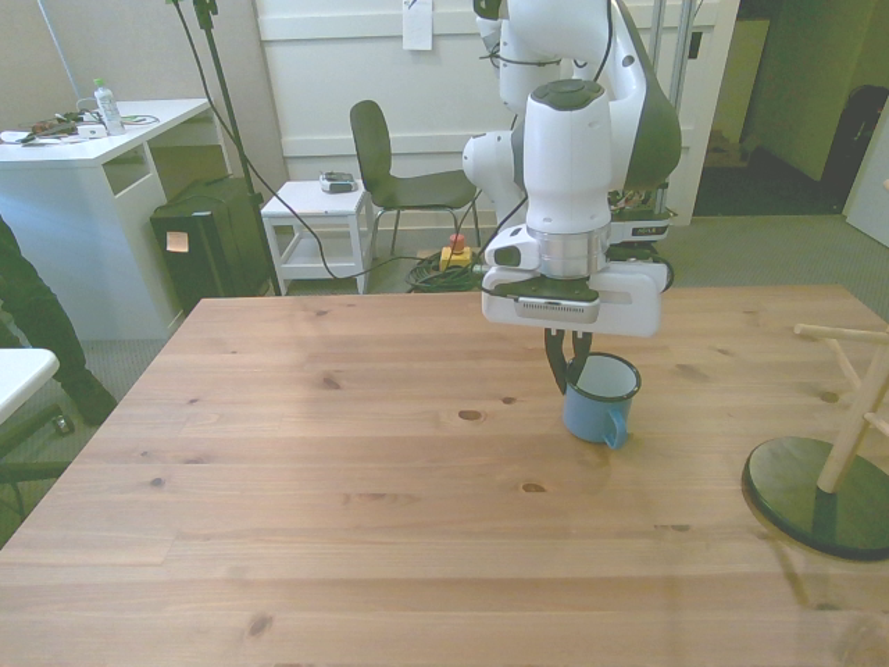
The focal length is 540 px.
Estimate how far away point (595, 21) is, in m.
0.639
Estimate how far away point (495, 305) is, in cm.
63.8
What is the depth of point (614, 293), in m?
0.576
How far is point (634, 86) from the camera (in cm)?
60.4
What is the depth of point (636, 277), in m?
0.556
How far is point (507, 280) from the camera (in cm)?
61.4
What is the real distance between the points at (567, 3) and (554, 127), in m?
0.256
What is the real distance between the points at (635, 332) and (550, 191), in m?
0.184
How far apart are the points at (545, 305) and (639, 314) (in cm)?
10.1
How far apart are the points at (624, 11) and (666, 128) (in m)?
0.187
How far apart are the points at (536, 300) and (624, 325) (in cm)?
9.8
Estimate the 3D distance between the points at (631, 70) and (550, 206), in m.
0.216
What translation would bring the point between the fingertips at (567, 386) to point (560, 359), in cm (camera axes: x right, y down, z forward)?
-1.5, -3.6, -3.0
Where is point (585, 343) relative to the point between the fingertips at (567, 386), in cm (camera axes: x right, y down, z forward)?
0.9, -5.5, -5.4
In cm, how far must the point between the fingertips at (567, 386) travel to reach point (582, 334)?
8.8
